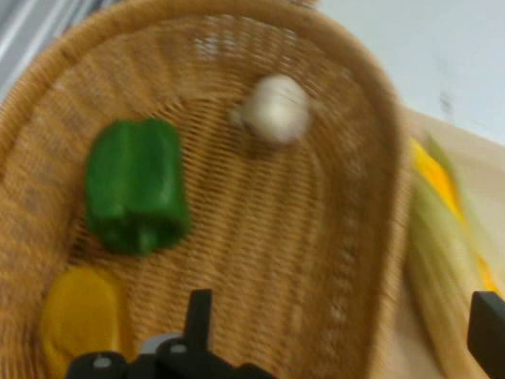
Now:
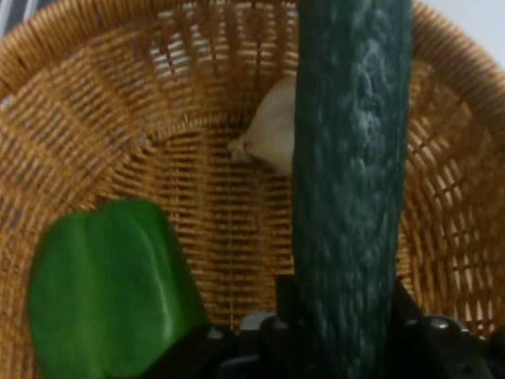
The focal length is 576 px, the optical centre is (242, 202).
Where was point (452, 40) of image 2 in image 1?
[374, 72]
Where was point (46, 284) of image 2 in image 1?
[99, 154]
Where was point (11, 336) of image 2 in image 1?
[59, 196]
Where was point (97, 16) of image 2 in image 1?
[171, 8]
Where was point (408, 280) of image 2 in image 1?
[321, 220]
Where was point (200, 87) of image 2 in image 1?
[221, 72]
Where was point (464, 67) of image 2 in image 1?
[378, 89]
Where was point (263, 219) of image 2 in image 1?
[239, 162]
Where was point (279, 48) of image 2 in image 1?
[277, 58]
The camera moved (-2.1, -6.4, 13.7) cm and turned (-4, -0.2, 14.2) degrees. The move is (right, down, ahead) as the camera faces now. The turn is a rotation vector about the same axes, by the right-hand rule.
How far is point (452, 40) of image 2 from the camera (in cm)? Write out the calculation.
Same point in image 1: (374, 72)
Lens distortion: small
Corrected for the turn = (374, 72) rotated by (4, 0.2, -14.2) degrees = (337, 0)
Parallax in x = 337 − 452 = -115 px
Pixels from centre = 337 − 242 = 95 px
Depth = (focal length × move right − pixels from centre × move ahead) / parallax = (576 × (-2.1) − 95 × 13.7) / (-115) = (-1209.6 − 1301.5) / (-115) = -2511.1 / (-115) = 21.8 cm
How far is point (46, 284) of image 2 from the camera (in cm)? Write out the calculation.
Same point in image 1: (99, 154)
Lens distortion: small
Corrected for the turn = (99, 154) rotated by (4, 0.2, -14.2) degrees = (88, 150)
Parallax in y = 150 − 284 = -134 px
Pixels from centre = 150 − 202 = -52 px
Depth = (focal length × move down − pixels from centre × move ahead) / parallax = (576 × (-6.4) − (-52) × 13.7) / (-134) = (-3686.4 − (-712.4)) / (-134) = -2974 / (-134) = 22.2 cm
